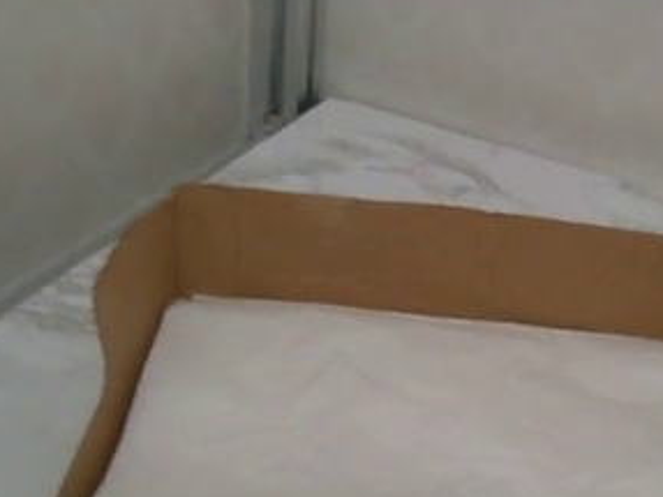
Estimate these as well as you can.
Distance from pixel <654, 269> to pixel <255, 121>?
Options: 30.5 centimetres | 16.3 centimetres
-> 30.5 centimetres
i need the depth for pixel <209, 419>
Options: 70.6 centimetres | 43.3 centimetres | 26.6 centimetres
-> 26.6 centimetres
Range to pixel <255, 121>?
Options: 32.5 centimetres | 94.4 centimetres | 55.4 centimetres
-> 55.4 centimetres
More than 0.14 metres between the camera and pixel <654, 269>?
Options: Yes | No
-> Yes
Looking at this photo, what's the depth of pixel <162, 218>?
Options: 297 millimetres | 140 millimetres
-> 297 millimetres
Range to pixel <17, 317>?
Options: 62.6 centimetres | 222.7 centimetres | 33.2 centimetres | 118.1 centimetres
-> 33.2 centimetres
